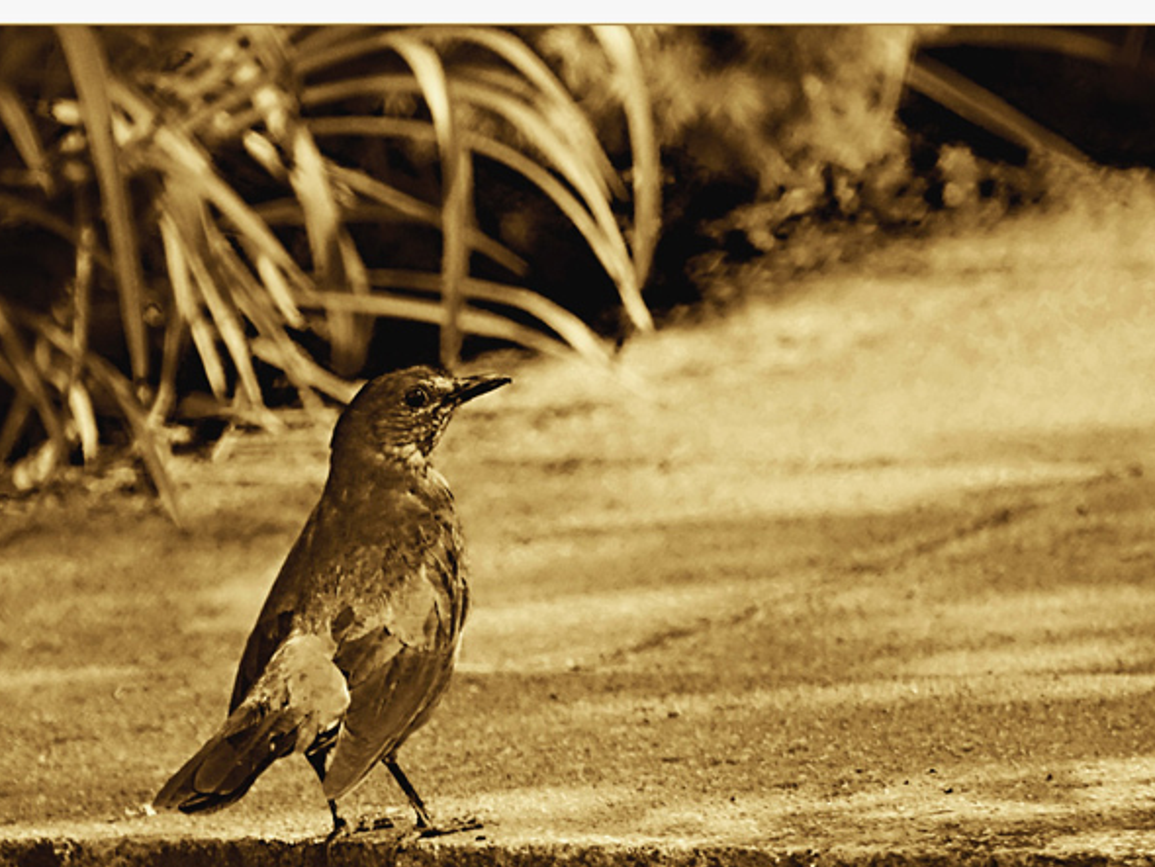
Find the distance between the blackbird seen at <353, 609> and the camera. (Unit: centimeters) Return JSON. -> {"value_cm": 106.9}
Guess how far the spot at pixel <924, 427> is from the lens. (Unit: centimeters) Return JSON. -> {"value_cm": 109.8}
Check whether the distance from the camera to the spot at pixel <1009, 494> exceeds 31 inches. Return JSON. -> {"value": true}
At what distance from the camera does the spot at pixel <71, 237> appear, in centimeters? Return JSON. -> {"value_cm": 110.1}
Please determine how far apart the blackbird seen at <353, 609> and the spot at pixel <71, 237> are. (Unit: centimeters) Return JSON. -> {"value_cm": 19.8}
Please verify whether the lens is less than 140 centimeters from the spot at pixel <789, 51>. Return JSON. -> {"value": true}
